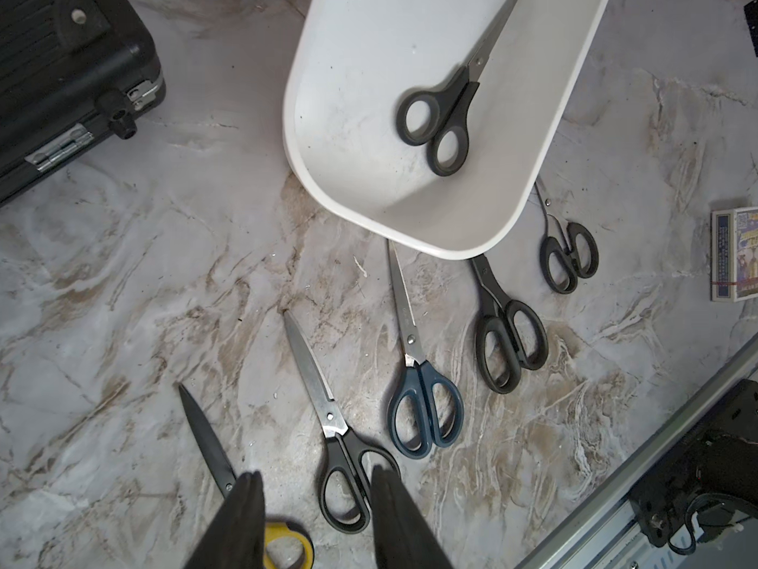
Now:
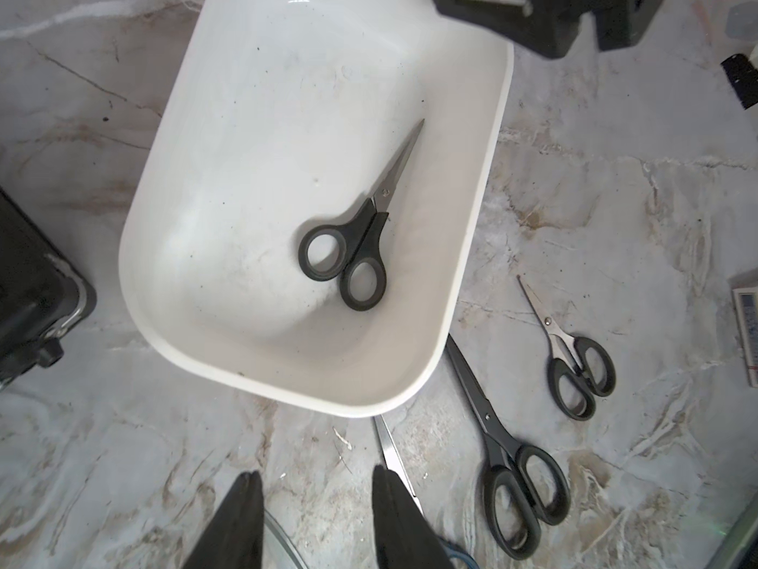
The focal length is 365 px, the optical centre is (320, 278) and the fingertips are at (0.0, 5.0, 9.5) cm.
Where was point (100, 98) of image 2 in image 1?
out of view
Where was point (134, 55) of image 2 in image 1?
out of view
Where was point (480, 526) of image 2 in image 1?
[466, 364]
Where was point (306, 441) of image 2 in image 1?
[329, 262]
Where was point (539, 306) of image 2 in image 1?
[542, 189]
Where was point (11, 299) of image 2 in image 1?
[118, 37]
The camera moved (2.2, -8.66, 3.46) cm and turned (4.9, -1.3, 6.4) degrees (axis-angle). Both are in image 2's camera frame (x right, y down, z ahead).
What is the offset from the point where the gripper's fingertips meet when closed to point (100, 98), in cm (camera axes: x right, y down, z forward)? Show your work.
Match in image 1: out of view, so can't triangulate
Depth by eye ≈ 21.2 cm
Right of the camera ≈ -12.8 cm
Down from the camera ≈ -9.8 cm
Offset = (right, down, depth) − fingertips = (-12.8, -9.8, 21.2) − (0.0, 5.0, 9.5) = (-12.8, -14.8, 11.7) cm
Is that point where the fingertips would close? no
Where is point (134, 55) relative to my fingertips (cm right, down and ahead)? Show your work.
Match in image 1: out of view, so can't triangulate
Depth by eye ≈ 21.8 cm
Right of the camera ≈ -11.2 cm
Down from the camera ≈ -12.5 cm
Offset = (right, down, depth) − fingertips = (-11.2, -12.5, 21.8) − (0.0, 5.0, 9.5) = (-11.2, -17.5, 12.3) cm
Is that point where the fingertips would close? no
